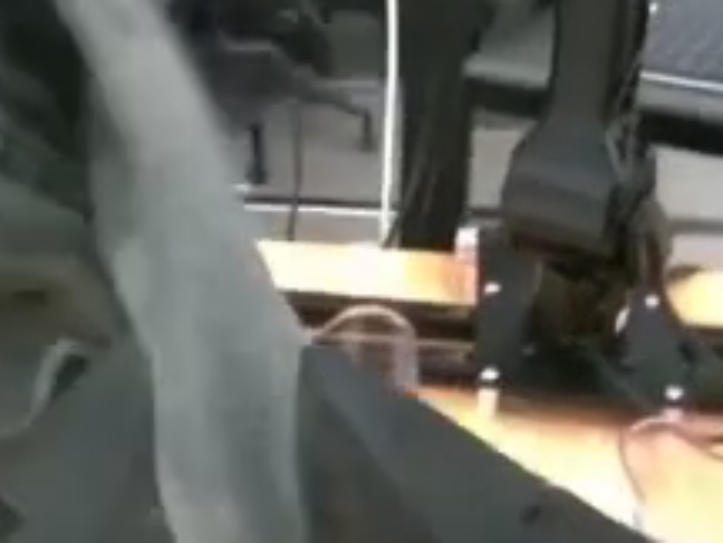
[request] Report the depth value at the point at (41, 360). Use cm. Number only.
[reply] 18
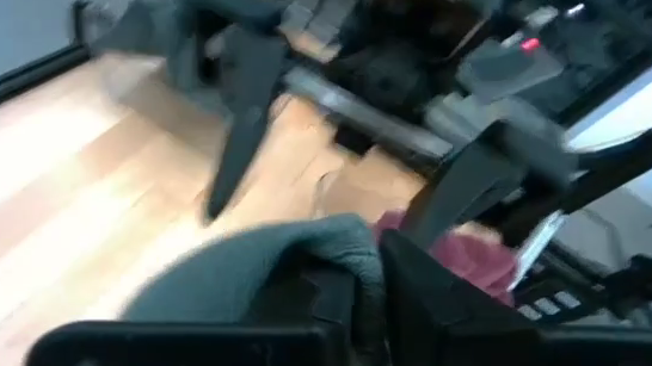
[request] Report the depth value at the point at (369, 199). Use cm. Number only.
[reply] 64
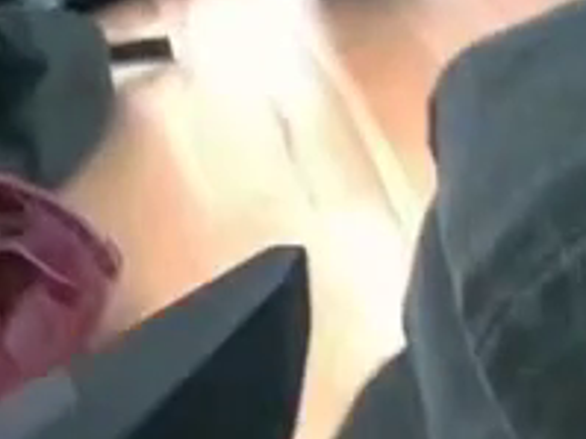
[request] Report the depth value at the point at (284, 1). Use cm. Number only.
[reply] 66
